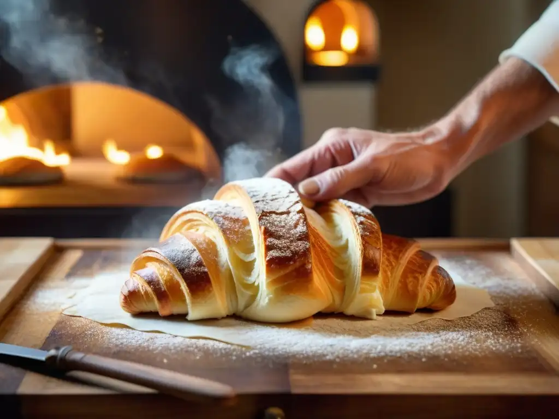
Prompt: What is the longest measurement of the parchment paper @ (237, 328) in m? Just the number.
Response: 0.341

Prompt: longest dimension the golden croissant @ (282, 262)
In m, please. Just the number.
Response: 0.246

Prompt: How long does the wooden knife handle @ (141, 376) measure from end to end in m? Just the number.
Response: 0.128

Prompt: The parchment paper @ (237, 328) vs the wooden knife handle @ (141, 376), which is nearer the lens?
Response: wooden knife handle

